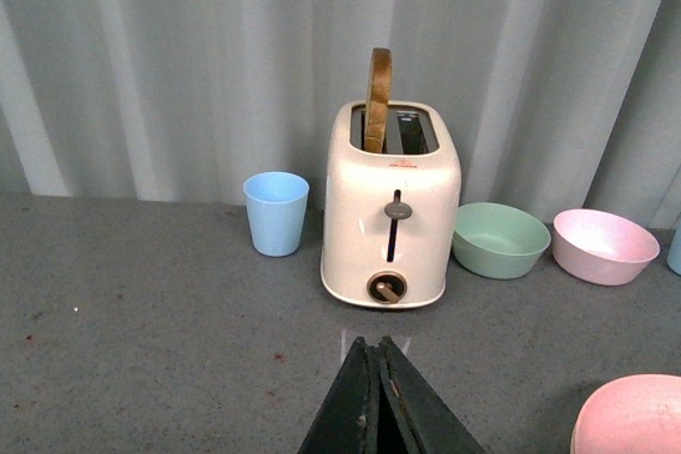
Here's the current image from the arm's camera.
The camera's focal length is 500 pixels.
For the toaster to get to the pink plate @ (647, 430), it must be dragged across the image to the right.
Vertical direction of the toaster from the pink plate @ (647, 430) in the frame: up
